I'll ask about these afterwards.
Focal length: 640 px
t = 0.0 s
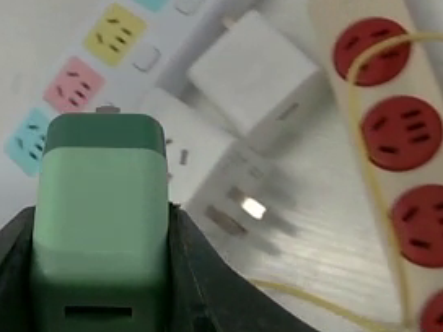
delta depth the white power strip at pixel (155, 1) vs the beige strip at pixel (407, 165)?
8.1 cm
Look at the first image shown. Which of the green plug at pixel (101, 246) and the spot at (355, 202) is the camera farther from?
the spot at (355, 202)
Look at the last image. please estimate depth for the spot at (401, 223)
29.8 cm
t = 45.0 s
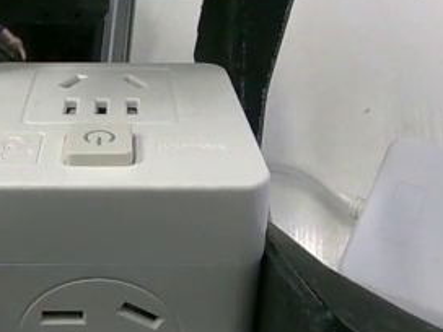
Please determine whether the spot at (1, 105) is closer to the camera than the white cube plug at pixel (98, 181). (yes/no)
no
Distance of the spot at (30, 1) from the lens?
18.3 cm
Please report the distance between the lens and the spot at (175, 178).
10.6 cm
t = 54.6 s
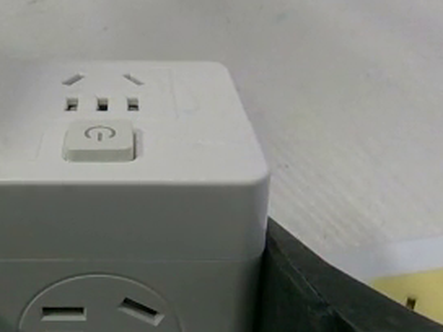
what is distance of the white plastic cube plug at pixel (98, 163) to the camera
10.7 cm
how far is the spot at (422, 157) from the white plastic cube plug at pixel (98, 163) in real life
15.6 cm
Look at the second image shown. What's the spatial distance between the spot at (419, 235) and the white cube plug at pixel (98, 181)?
23.1 cm
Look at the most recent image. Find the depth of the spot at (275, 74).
26.6 cm
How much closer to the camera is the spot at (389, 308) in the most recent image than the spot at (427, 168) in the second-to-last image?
22.4 cm
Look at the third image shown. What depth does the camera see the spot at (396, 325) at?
8.6 cm
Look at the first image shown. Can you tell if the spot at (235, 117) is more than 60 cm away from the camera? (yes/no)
no
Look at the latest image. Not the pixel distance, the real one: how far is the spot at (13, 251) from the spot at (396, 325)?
6.0 cm
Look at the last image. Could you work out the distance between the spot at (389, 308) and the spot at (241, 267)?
2.8 cm
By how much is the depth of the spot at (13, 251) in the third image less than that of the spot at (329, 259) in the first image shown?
23.1 cm
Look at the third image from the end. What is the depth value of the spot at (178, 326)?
8.2 cm
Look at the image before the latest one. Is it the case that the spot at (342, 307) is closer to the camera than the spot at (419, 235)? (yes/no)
yes
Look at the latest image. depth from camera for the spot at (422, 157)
23.4 cm
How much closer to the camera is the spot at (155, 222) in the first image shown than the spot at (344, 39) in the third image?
14.9 cm
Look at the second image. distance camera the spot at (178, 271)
11.1 cm
